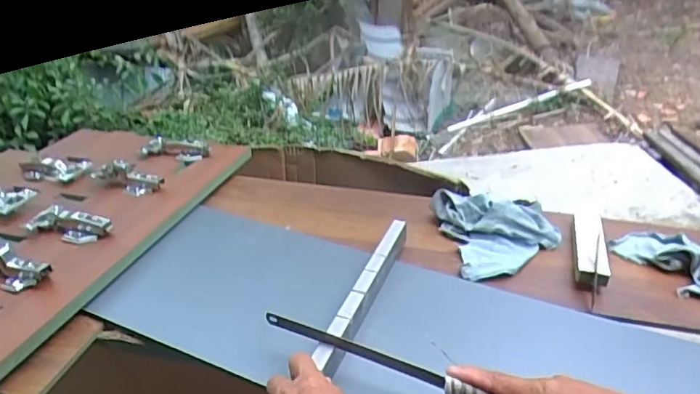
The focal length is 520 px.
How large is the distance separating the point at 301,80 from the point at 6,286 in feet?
6.876

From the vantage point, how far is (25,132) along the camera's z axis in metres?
1.881

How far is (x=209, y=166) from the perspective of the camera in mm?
882

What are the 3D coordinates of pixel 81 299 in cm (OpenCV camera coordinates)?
(-30.3, 11.5, 59.1)

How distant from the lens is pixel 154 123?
231.1 centimetres

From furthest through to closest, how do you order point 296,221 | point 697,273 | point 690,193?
point 690,193
point 296,221
point 697,273

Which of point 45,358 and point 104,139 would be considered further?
point 104,139

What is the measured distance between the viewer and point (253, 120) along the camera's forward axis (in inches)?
86.54

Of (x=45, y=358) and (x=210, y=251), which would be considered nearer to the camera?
(x=45, y=358)

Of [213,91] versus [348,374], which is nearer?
[348,374]

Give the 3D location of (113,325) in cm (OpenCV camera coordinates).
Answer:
(-26.2, 14.2, 57.9)

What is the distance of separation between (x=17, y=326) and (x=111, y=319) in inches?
3.58

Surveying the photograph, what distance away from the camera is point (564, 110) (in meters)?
2.670

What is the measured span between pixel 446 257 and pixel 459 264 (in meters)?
0.027

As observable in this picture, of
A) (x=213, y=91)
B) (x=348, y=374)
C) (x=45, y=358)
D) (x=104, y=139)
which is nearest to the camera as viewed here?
(x=348, y=374)

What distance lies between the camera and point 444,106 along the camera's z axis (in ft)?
9.537

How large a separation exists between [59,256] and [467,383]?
51.7 cm

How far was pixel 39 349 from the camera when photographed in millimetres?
546

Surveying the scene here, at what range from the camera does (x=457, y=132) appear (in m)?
2.404

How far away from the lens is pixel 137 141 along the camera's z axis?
0.935 meters

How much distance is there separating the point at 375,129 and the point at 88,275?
1872 mm

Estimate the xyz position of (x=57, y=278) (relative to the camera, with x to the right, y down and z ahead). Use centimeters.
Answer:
(-34.6, 9.6, 61.8)

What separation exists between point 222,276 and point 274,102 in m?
1.699
